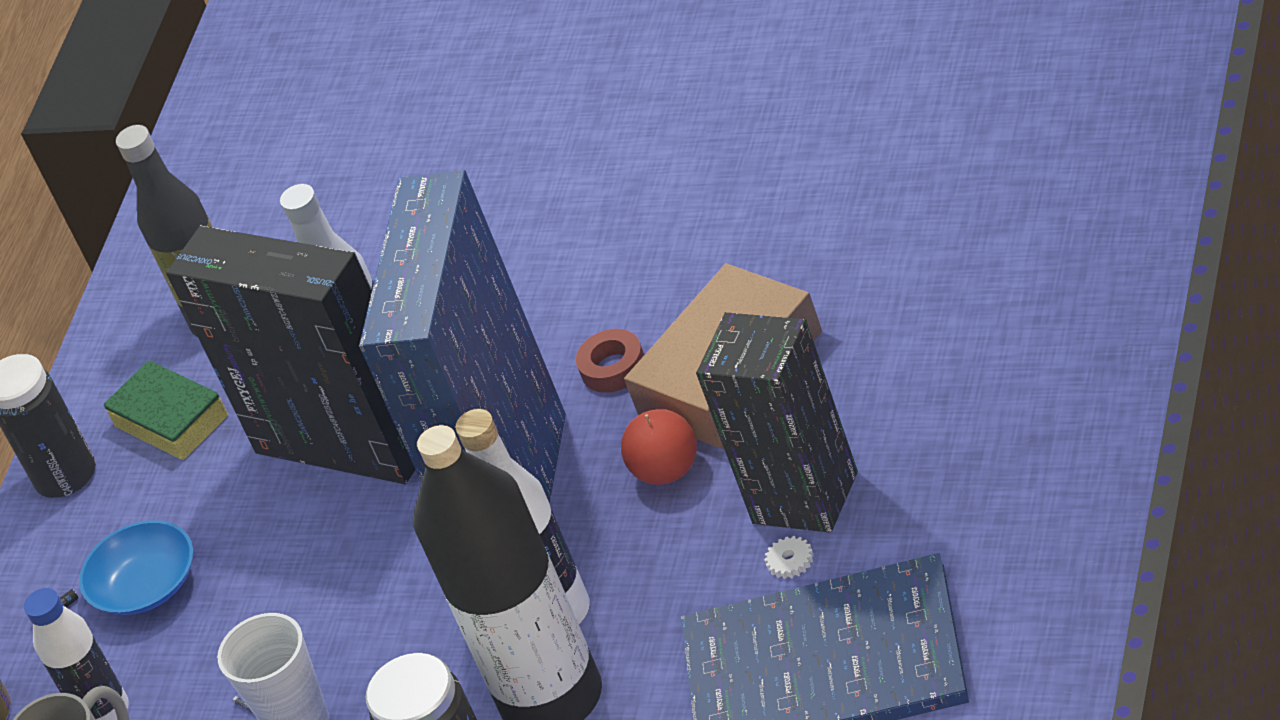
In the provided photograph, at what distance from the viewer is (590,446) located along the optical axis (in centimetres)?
341.0

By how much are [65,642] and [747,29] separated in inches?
36.55

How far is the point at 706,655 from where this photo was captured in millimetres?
3187

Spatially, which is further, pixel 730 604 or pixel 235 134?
pixel 235 134

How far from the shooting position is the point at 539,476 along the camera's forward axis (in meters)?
3.354

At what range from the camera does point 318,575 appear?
133.49 inches

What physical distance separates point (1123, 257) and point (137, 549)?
2.937 feet

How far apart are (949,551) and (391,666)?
0.465 m

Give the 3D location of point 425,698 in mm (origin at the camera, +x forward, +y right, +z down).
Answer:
(3096, -168, 265)

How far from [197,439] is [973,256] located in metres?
0.712

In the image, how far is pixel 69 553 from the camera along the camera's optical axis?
3.493m

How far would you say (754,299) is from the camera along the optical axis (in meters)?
3.409

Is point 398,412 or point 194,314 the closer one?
point 398,412

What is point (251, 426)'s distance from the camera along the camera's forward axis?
3.485 m

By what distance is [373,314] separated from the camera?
3.147m

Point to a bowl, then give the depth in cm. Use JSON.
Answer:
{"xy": [136, 567], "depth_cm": 345.2}

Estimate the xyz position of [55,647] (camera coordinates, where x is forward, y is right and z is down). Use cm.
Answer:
(326.1, -48.3, 23.7)

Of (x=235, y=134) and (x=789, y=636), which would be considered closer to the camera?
(x=789, y=636)
